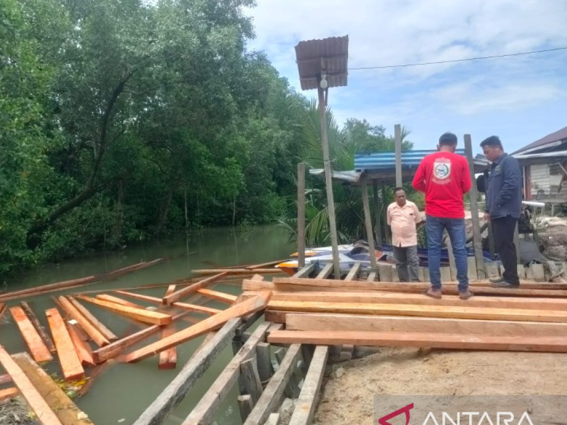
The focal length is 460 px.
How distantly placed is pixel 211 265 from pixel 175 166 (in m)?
6.76

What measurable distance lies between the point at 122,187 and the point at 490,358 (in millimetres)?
18122

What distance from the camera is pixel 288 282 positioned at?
529cm

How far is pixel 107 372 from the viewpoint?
5713 millimetres

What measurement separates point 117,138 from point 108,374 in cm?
1304

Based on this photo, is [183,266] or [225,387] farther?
[183,266]

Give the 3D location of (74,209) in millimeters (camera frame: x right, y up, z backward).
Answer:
(-7841, 130, -17238)

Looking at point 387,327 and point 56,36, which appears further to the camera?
point 56,36

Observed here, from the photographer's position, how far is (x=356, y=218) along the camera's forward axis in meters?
12.1

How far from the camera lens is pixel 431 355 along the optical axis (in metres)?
3.86

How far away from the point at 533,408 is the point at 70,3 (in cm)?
1706

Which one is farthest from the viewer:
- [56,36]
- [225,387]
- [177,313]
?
[56,36]

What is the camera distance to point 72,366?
18.2 feet

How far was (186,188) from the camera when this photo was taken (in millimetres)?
22319

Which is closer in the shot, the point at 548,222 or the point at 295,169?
the point at 548,222

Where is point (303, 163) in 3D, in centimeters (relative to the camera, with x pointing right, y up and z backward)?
(31, 75, -712)

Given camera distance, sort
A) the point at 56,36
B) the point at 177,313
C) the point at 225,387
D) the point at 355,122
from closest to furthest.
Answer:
the point at 225,387 → the point at 177,313 → the point at 56,36 → the point at 355,122

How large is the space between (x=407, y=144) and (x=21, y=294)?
1941cm

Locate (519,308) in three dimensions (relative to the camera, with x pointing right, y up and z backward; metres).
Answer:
(2.17, -0.89, -4.28)

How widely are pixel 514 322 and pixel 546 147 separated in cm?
1753

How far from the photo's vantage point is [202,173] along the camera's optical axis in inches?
772

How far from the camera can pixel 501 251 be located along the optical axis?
5242mm

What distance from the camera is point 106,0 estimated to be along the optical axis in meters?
13.9
